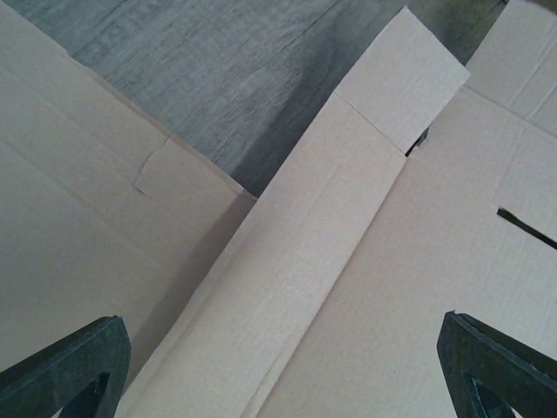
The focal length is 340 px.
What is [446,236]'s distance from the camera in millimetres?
210

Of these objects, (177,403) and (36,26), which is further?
(36,26)

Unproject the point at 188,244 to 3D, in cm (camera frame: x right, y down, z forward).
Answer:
(-4.9, 1.7, 18.0)

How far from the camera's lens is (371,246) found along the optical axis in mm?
201

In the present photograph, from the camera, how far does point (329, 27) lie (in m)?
0.226

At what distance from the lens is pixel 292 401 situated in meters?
0.171

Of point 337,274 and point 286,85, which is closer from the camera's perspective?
point 337,274

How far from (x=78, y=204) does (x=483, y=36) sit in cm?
29.0

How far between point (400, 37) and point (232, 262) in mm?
152

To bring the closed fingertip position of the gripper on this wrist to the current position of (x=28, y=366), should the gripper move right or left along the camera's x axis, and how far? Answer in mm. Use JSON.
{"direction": "left", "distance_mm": 49}

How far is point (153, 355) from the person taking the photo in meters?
0.156

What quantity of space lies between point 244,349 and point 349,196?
94 millimetres

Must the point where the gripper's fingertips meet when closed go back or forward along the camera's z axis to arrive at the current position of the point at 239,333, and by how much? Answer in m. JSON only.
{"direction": "forward", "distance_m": 0.064}

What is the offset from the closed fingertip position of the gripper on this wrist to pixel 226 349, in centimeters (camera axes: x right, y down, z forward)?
(-2.6, 2.9, 6.2)

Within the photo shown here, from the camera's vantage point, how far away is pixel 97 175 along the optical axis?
176mm

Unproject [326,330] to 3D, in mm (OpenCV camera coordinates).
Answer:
(24, 65, 186)

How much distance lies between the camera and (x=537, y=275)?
21.6 centimetres

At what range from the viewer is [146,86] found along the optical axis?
0.197 m

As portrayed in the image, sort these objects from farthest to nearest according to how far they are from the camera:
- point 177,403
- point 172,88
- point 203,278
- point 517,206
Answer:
point 517,206 → point 172,88 → point 203,278 → point 177,403

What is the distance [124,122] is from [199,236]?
7.5 cm

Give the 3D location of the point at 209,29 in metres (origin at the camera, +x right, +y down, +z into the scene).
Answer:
(-0.045, -0.114, 0.211)

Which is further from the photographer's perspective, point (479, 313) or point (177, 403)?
point (479, 313)

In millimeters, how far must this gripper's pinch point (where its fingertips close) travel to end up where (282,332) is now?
77

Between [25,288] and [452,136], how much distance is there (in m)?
0.260

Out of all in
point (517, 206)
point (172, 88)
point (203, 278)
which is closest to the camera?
point (203, 278)

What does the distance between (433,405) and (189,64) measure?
9.55 inches

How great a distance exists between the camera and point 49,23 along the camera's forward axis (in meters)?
0.195
